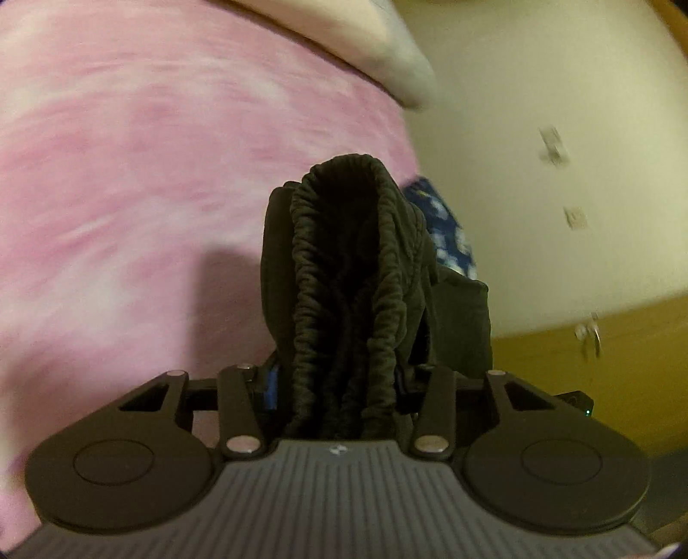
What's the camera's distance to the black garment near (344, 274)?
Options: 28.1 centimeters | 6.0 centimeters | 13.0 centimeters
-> 13.0 centimeters
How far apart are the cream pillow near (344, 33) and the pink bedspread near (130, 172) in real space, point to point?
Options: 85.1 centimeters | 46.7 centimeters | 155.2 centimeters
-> 46.7 centimeters
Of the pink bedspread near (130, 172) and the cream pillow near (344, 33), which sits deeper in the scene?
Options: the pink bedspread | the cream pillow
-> the cream pillow
